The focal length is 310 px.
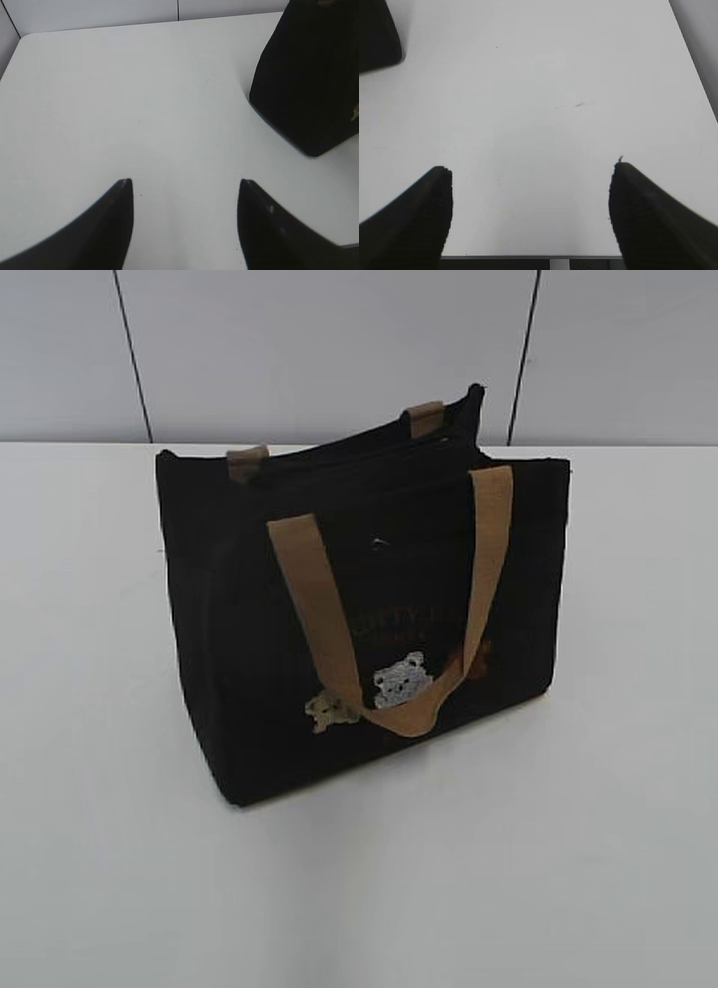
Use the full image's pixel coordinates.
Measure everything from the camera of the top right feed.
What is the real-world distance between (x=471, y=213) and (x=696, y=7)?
1.531ft

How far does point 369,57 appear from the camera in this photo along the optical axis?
1.260ft

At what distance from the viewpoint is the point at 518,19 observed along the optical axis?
0.47 m

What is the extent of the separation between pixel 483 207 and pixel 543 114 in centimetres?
13.2

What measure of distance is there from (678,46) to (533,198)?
1.035 feet

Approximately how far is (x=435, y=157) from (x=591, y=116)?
0.19 metres

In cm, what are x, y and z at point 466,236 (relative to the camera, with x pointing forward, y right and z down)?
(30.8, -7.0, 9.7)

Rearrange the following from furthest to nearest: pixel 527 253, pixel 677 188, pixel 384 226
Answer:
1. pixel 677 188
2. pixel 527 253
3. pixel 384 226

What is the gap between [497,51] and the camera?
1.424 feet

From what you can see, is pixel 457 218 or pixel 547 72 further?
pixel 547 72

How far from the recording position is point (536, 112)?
0.39 meters

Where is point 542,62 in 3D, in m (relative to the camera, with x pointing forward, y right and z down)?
(0.429, 0.006, -0.100)

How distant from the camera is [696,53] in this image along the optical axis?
499 mm

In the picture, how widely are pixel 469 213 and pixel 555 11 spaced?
0.33 metres

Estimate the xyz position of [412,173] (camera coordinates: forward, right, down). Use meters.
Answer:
(0.336, -0.133, 0.041)

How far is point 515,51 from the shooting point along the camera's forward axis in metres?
0.44

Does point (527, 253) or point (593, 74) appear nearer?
point (527, 253)

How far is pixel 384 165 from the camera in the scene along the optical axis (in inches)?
13.32

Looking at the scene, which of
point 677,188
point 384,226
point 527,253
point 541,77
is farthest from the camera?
point 541,77

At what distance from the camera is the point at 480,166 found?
345mm

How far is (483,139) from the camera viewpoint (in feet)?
1.19

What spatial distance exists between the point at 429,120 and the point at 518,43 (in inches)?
6.60

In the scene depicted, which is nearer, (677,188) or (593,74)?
(677,188)
